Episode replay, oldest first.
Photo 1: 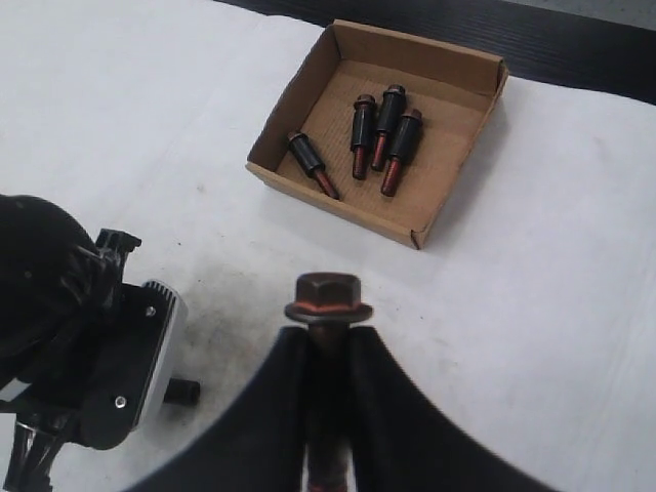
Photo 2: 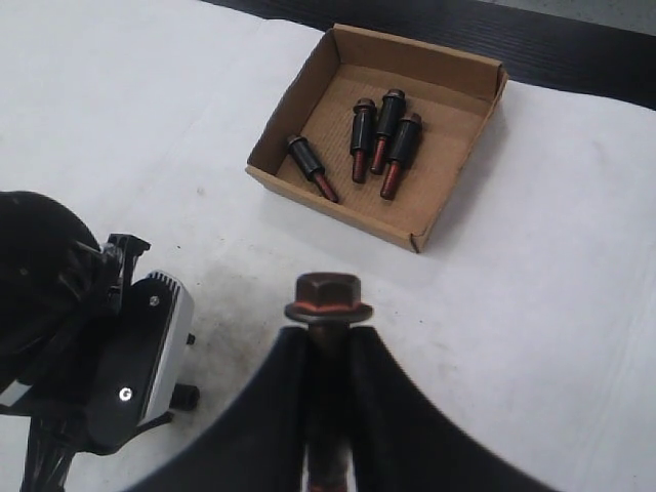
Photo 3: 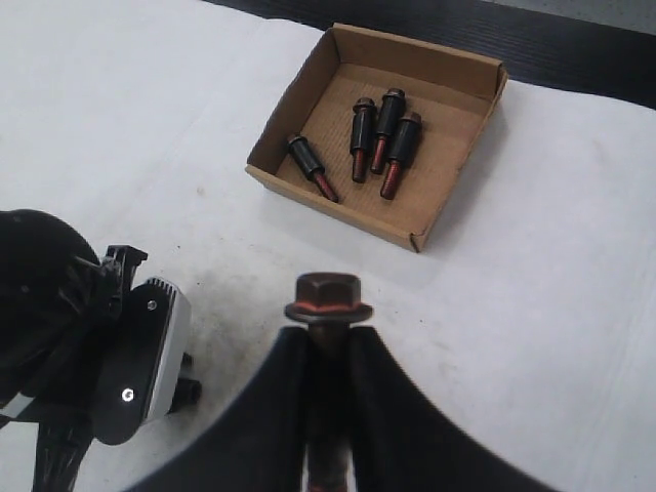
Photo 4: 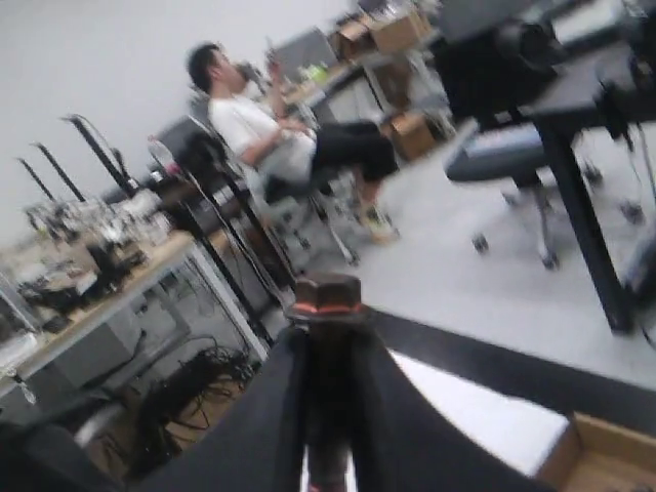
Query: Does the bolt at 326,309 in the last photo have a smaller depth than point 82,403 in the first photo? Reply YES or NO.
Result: YES
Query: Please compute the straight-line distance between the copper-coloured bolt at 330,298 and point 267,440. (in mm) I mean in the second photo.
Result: about 41 mm
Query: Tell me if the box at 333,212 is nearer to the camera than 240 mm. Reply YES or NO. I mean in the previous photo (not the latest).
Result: NO
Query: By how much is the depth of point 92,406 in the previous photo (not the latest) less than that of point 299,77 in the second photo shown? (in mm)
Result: 195 mm
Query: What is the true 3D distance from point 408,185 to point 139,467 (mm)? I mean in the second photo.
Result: about 299 mm
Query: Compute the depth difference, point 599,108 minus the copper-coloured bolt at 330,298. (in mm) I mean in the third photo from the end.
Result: about 277 mm
